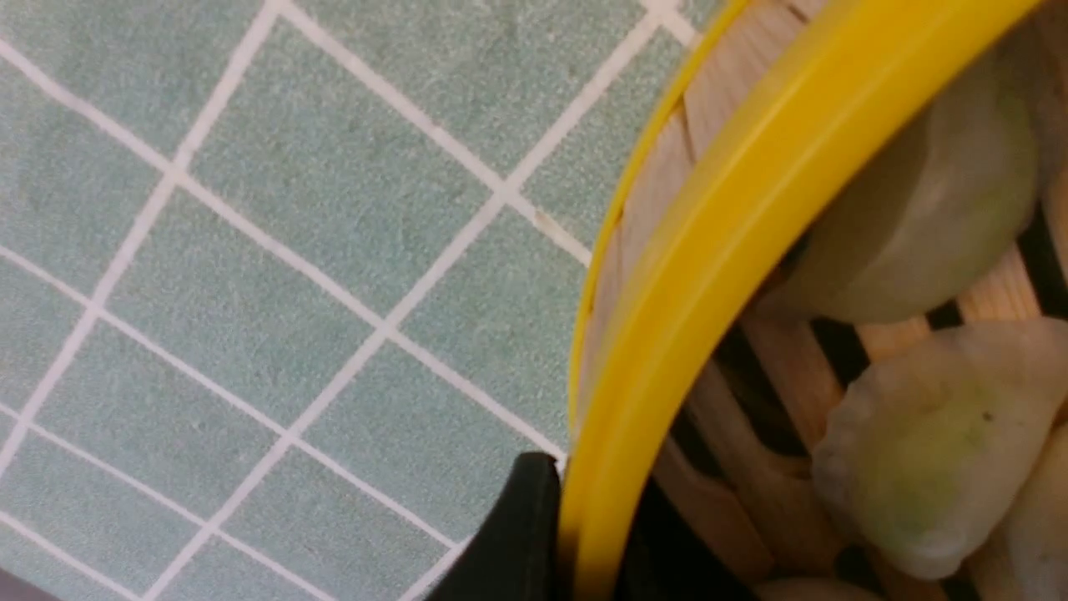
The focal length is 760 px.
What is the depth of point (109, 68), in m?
0.132
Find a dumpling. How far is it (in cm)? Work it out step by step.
Location: (925, 450)
Opposite edges: (863, 541), (1021, 319)
Span in the image = sqrt((1021 - 863)**2 + (541 - 319)**2) = 272 px
Physical span ~ 3.7 cm
Distance from the camera = focal length * physical span / span in the image = 760 * 3.7 / 272 = 10.3 cm
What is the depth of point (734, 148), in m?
0.060
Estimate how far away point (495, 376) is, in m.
0.150
